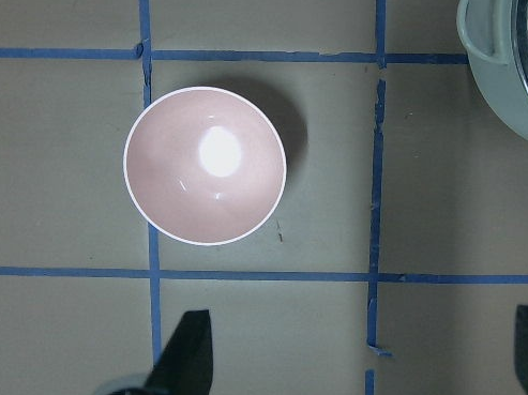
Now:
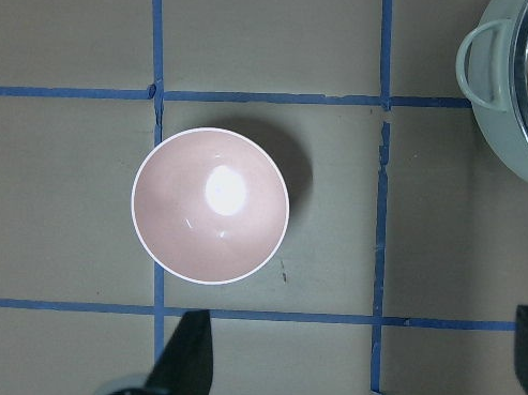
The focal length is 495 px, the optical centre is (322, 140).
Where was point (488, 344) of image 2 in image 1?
[483, 297]
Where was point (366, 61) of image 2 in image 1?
[361, 17]
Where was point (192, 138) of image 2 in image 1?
[184, 98]
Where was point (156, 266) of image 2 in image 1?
[151, 228]
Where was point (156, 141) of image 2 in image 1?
[146, 103]
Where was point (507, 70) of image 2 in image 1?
[508, 21]
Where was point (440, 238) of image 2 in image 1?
[436, 195]
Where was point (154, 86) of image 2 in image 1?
[141, 45]
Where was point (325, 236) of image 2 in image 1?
[320, 195]
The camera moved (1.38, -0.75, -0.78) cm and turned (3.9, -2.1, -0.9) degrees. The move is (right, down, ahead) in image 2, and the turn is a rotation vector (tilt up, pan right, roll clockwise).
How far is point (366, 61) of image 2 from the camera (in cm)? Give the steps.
Same point in image 1: (361, 17)
Lens distortion: small
Without the rotation = (361, 17) rotated by (-3.9, 2.1, 0.9) degrees = (380, 53)
Shift in x = 380 - 366 = 14 px
Pixels from centre = 380 - 322 = 58 px
Depth = (focal length * move right - pixels from centre * move ahead) / shift = (495 * 1.38 - 58 * (-0.78)) / 14 = (683.1 - (-45.24)) / 14 = 728.34 / 14 = 52.0 cm
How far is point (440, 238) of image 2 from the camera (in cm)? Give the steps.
Same point in image 1: (436, 195)
Lens distortion: small
Without the rotation = (436, 195) rotated by (-3.9, 2.1, 0.9) degrees = (455, 232)
Shift in x = 455 - 440 = 15 px
Pixels from centre = 455 - 322 = 133 px
Depth = (focal length * move right - pixels from centre * move ahead) / shift = (495 * 1.38 - 133 * (-0.78)) / 15 = (683.1 - (-103.74)) / 15 = 786.84 / 15 = 52.5 cm
